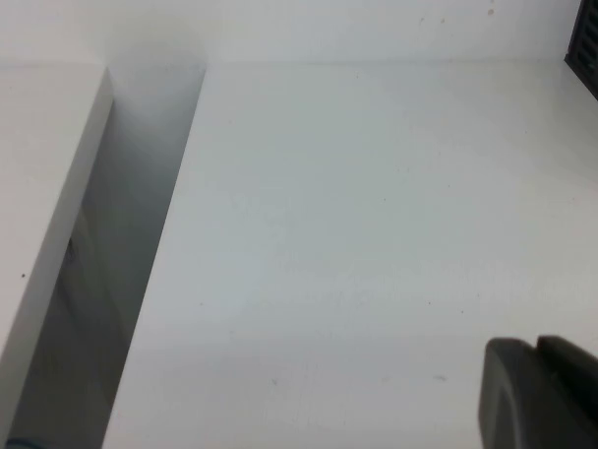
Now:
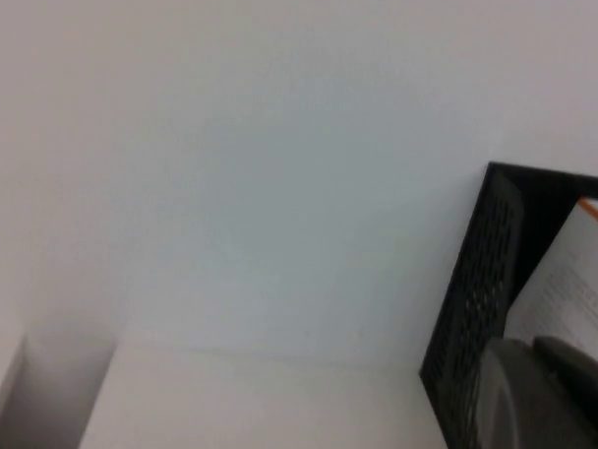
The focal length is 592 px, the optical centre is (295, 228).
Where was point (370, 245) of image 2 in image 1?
out of view
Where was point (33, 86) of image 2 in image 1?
out of view
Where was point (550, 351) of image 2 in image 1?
on the gripper
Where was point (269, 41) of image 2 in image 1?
out of view
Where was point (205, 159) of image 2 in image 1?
out of view
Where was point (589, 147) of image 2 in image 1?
out of view
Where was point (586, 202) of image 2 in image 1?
out of view
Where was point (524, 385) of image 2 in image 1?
on the gripper
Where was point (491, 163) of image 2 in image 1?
out of view
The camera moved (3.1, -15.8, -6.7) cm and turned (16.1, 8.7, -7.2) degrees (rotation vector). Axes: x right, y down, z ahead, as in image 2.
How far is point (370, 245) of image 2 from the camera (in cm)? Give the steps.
Same point in image 1: out of view, so can't triangulate
Depth by eye ≈ 61.9 cm
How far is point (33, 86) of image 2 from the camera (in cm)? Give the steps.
Same point in image 1: out of view, so can't triangulate
Depth by eye ≈ 51.6 cm
